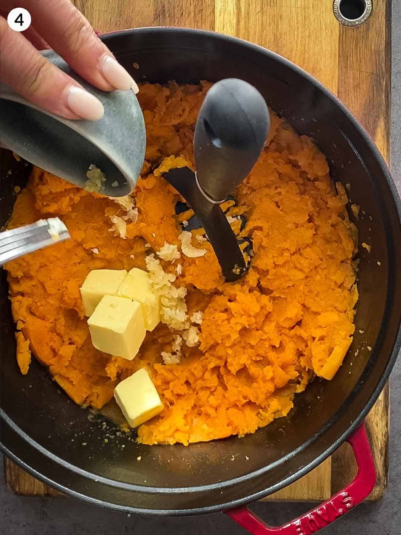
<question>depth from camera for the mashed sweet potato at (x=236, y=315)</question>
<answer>487 millimetres.</answer>
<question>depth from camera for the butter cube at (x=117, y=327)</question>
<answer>470 millimetres.</answer>
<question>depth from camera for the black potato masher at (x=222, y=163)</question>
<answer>363 millimetres.</answer>
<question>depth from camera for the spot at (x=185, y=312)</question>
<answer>511 millimetres.</answer>
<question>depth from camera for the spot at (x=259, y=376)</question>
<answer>484 millimetres.</answer>
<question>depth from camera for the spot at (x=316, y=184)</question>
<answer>498 millimetres.</answer>
